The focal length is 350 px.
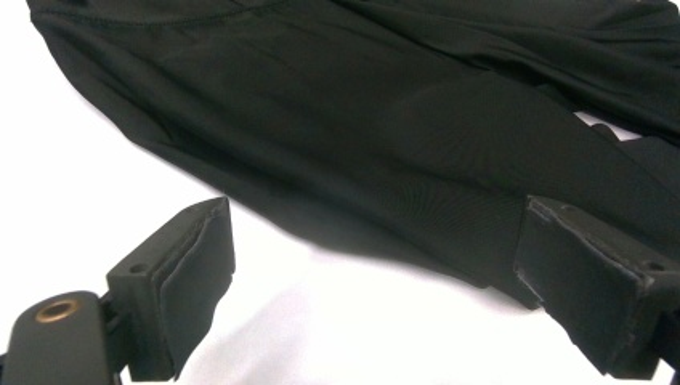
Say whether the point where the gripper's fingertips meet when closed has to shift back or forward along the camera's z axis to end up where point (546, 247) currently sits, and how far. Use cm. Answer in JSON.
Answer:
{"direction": "back", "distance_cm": 3.3}

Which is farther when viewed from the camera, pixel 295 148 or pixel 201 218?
pixel 295 148

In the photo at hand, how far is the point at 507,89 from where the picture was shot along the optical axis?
0.716 feet

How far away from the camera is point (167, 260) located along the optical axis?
0.216 feet

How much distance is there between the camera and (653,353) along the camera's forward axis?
0.062 m

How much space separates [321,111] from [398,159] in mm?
48

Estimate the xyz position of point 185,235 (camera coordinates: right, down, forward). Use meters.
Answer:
(-0.033, 0.009, 0.074)

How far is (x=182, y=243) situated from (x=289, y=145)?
0.102 meters

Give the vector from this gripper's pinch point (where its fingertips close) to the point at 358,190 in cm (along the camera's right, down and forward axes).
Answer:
(-0.1, -0.9, 4.5)

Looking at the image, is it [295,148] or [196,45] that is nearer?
[295,148]

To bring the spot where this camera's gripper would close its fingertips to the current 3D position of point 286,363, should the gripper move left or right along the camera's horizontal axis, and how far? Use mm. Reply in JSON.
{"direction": "left", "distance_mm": 29}

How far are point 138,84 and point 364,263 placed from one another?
0.146m

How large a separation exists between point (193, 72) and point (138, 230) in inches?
3.65

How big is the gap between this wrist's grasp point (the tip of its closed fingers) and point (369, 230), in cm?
3.6

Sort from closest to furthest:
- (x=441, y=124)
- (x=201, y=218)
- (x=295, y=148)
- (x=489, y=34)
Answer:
(x=201, y=218) < (x=295, y=148) < (x=441, y=124) < (x=489, y=34)

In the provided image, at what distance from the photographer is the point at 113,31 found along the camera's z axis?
0.200 meters

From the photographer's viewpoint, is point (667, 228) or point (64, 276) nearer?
point (64, 276)

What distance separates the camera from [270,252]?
0.469ft

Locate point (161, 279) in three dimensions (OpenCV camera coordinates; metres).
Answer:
(-0.032, 0.016, 0.063)

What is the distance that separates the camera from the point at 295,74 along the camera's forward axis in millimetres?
199

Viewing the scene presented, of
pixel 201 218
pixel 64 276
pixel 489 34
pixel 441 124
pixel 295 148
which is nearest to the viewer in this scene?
pixel 201 218

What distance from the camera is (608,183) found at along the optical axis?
0.604 feet

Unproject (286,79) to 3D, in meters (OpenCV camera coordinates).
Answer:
(-0.030, -0.064, 0.195)

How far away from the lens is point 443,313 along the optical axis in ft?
0.460

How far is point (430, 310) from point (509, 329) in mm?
33

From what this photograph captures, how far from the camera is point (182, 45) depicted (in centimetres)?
20.3

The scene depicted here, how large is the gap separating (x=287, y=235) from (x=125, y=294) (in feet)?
0.283
